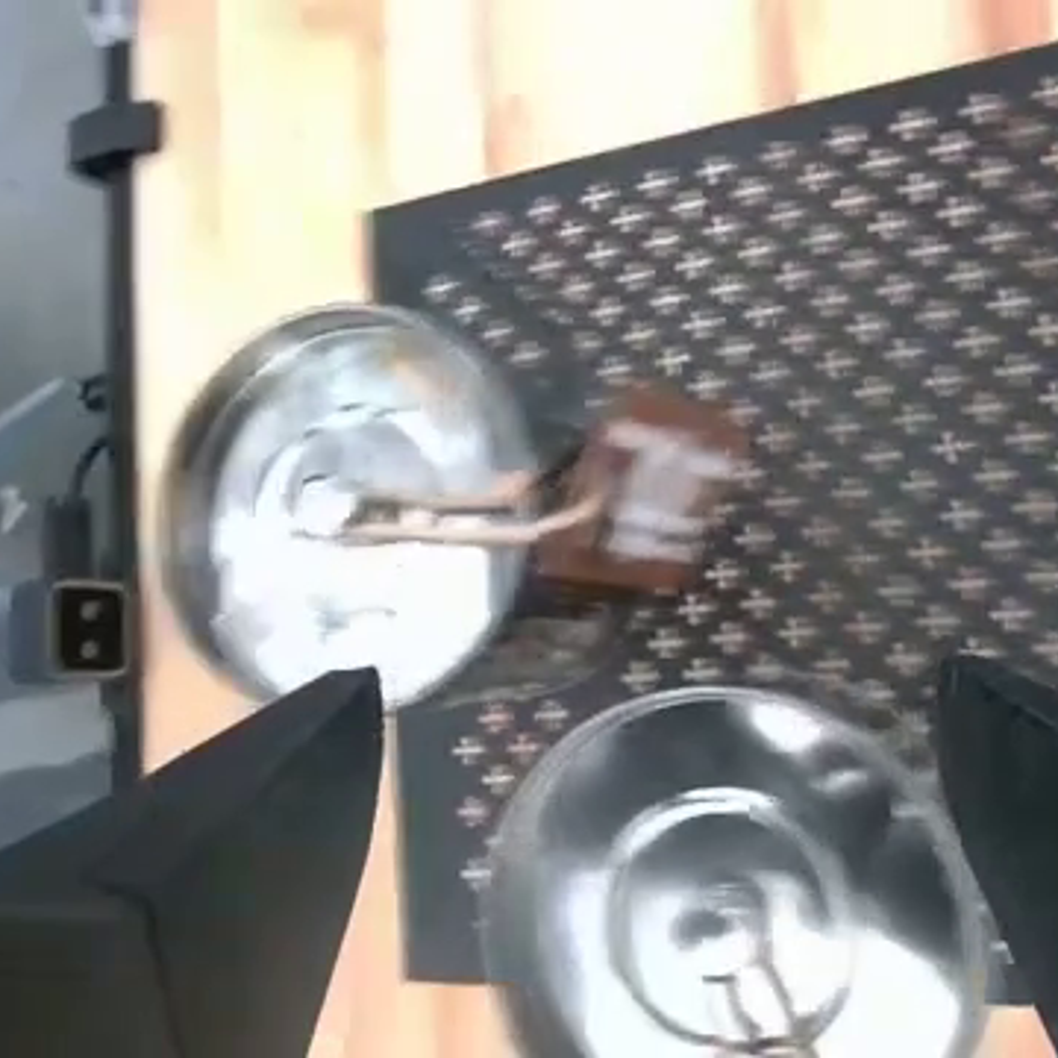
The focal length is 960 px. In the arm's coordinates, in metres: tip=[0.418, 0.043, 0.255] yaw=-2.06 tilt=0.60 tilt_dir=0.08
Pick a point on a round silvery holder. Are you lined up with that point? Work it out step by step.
Round silvery holder: at (733, 912)
Going straight down, the gripper lands at: (740, 688)
Error right in the picture ≈ -0.001 m
Error up in the picture ≈ -0.034 m
Picture right, in the arm's axes = (cos(yaw), sin(yaw)) = (cos(-2.06), sin(-2.06)) = (-0.470, -0.883)
Picture up, in the arm's axes = (-sin(yaw), cos(yaw)) = (0.883, -0.470)
Move = error right × picture right + error up × picture up = -0.001 × (-0.470, -0.883) + (-0.034) × (0.883, -0.470) = (-0.030, 0.017) m
New position = tip + move = (0.418, 0.043) + (-0.030, 0.017) = (0.388, 0.060) m
Distance to move = √((-0.030)² + 0.017²) = 0.034 m
Lined up (within 0.02 m)? 0.034 ≥ 0.02, so no
